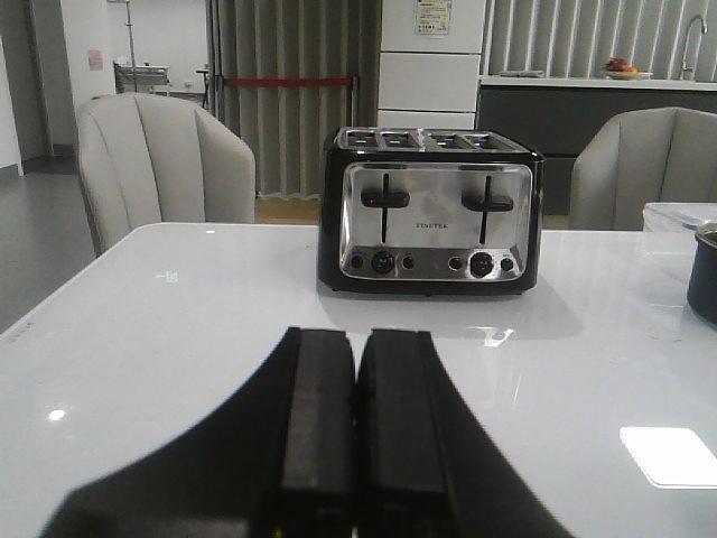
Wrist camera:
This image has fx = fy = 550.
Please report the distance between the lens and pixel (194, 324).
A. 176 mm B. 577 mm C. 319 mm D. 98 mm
B
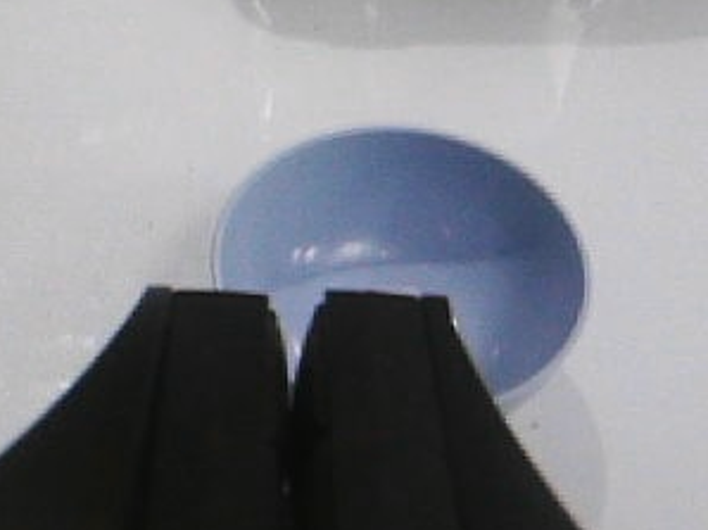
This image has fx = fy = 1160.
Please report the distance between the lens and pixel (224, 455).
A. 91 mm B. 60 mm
A
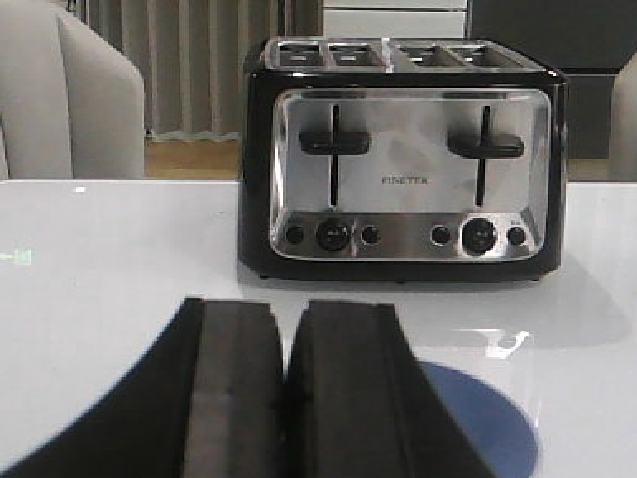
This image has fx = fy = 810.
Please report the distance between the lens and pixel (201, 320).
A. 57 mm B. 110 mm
B
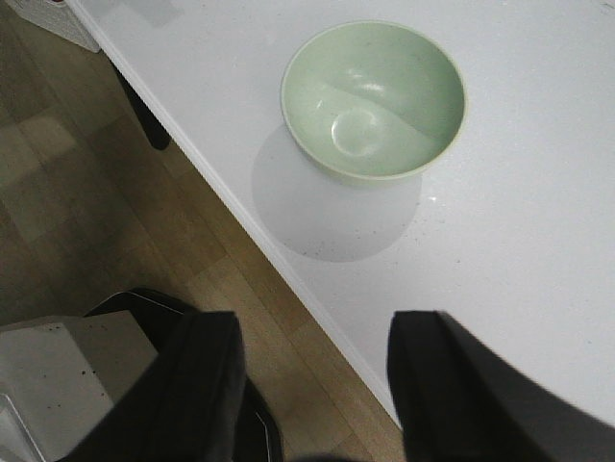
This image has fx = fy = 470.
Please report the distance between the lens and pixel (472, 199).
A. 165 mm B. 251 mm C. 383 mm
C
